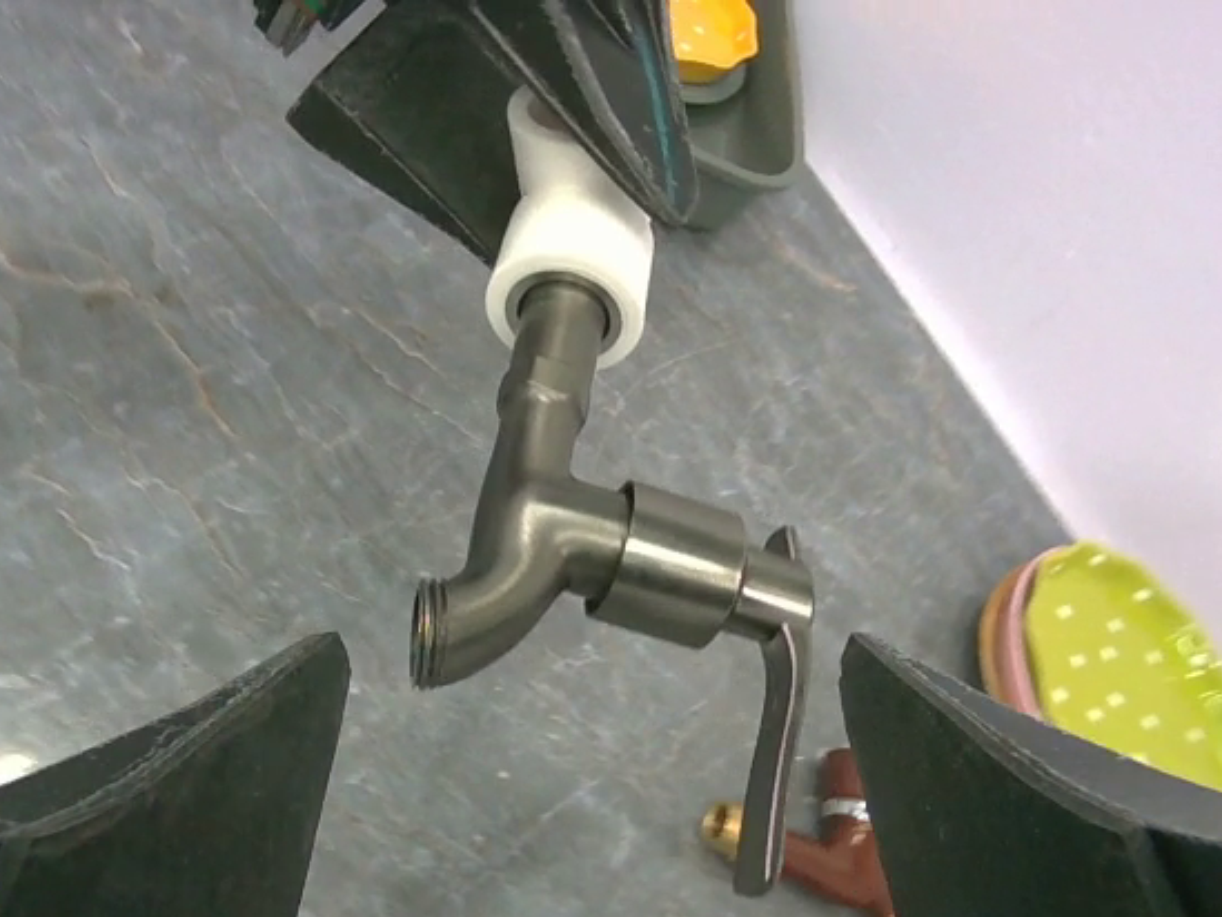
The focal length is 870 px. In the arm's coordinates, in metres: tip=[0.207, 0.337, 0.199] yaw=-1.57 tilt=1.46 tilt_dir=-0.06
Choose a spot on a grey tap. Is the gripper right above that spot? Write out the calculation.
Grey tap: at (664, 566)
Where the gripper would land: (319, 872)
Error right in the picture: about 0.014 m
Error up in the picture: about 0.020 m
Picture right, in the arm's axes = (cos(yaw), sin(yaw)) = (cos(-1.57), sin(-1.57)) = (0.001, -1.000)
Picture up, in the arm's axes = (-sin(yaw), cos(yaw)) = (1.000, 0.001)
Move = error right * picture right + error up * picture up = 0.014 * (0.001, -1.000) + 0.020 * (1.000, 0.001) = (0.020, -0.014) m
New position = tip + move = (0.207, 0.337) + (0.020, -0.014) = (0.227, 0.323) m
Length of the move = sqrt(0.020^2 + (-0.014)^2) = 0.024 m
Lined up (within 0.02 m)? 0.024 >= 0.02, so no
